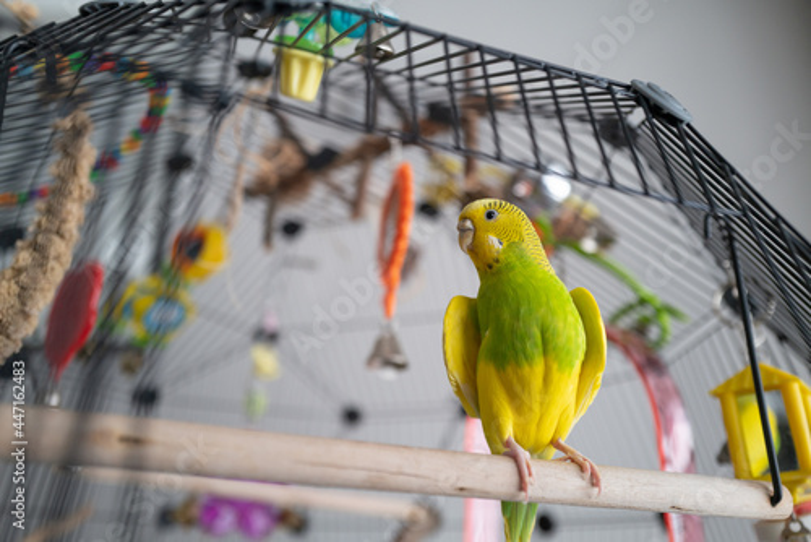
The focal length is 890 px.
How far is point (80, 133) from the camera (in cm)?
46.2
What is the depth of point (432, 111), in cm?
69.0
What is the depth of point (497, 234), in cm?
50.6
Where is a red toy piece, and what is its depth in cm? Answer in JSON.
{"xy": [73, 315], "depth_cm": 49.3}
